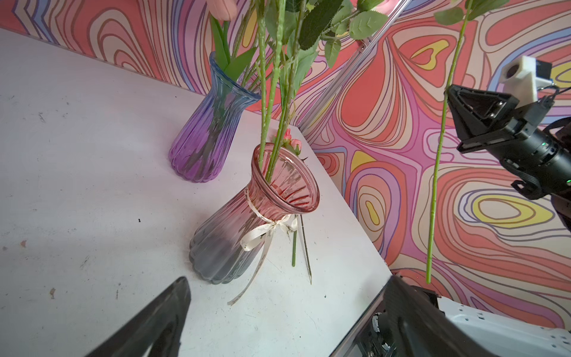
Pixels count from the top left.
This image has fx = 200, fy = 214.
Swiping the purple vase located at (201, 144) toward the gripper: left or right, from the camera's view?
right
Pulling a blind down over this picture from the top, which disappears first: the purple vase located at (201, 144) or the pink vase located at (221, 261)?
the purple vase
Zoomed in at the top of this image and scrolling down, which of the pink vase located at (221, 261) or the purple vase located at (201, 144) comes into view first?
the purple vase
